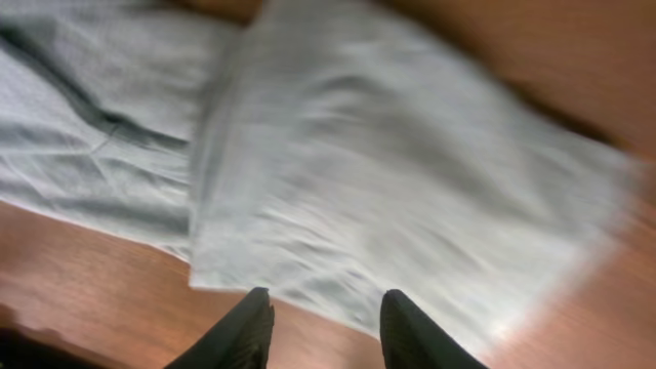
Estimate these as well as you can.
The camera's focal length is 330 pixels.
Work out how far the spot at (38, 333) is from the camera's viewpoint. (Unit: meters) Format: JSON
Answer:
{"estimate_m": 0.284}
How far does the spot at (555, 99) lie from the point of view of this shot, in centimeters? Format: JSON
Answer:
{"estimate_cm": 16.3}
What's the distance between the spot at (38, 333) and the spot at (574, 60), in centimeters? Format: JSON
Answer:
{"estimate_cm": 43.0}
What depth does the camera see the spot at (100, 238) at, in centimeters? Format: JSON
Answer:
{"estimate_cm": 23.2}
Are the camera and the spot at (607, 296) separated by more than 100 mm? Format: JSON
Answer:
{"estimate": true}
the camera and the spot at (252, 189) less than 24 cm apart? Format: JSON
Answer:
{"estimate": true}
